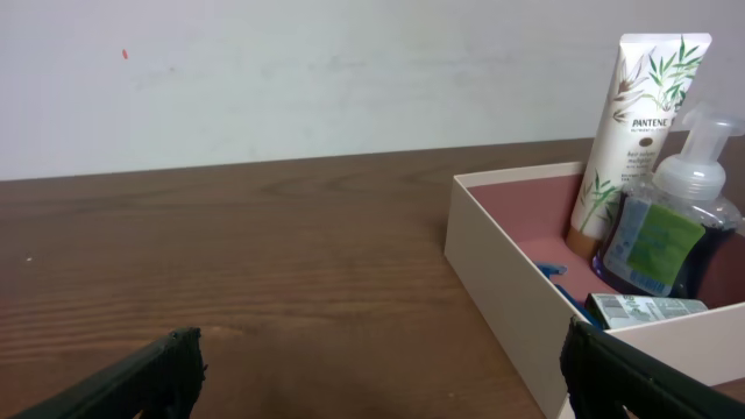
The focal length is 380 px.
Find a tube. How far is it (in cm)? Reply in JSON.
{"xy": [634, 111], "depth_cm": 31.4}
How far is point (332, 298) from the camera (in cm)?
34.5
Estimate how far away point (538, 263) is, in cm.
38.0
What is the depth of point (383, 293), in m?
0.351
